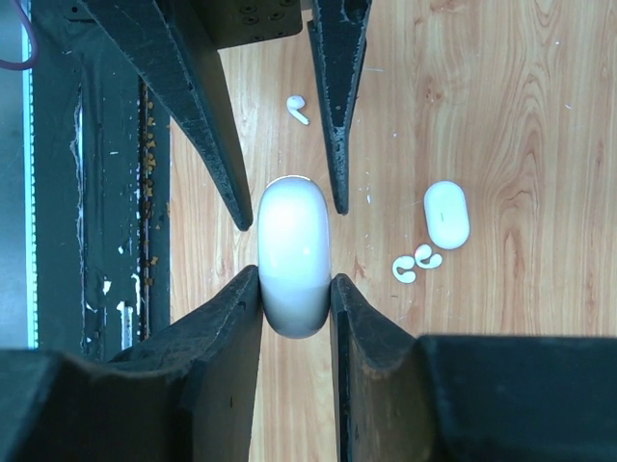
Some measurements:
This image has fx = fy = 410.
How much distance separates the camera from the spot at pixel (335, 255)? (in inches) 17.5in
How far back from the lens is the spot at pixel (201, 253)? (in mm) 446mm
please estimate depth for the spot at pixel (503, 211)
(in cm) 42.1cm
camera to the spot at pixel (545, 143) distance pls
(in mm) 414mm
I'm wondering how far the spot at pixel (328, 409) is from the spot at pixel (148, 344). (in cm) 40.5cm
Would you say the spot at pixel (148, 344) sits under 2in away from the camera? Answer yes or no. No
